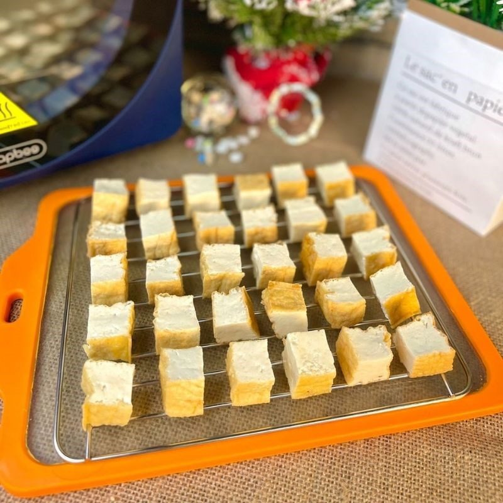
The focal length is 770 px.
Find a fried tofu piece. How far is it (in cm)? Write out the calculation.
Location: (308, 364)
Edges: (305, 332), (311, 396)
Apparent size = √((311 - 305)² + (396 - 332)²) = 64 px
True size ≈ 3.6 cm
Depth = focal length × true size / apparent size = 770 × 3.6 / 64 = 43.3 cm
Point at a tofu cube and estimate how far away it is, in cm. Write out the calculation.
Location: (182, 381)
Edges: (180, 349), (184, 417)
Apparent size = √((184 - 180)² + (417 - 349)²) = 68 px
True size ≈ 3.8 cm
Depth = focal length × true size / apparent size = 770 × 3.8 / 68 = 43.0 cm
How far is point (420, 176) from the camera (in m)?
0.564
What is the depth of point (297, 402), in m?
0.444
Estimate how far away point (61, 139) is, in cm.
51.1
